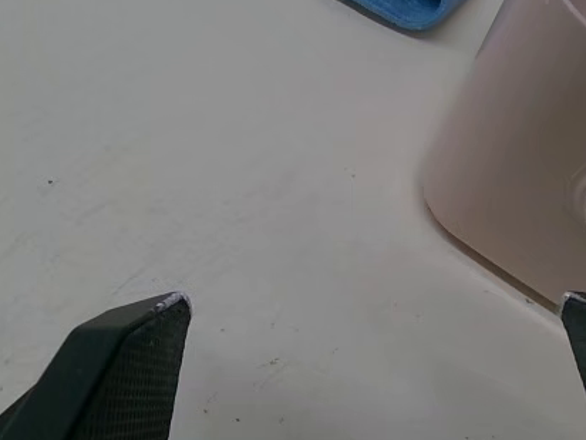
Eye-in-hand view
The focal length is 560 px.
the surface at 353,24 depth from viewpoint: 235 millimetres.
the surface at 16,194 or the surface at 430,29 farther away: The surface at 430,29.
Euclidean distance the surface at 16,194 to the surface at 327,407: 110 millimetres.
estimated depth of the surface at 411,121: 214 millimetres.
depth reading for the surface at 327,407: 154 millimetres.
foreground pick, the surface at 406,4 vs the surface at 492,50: The surface at 492,50.
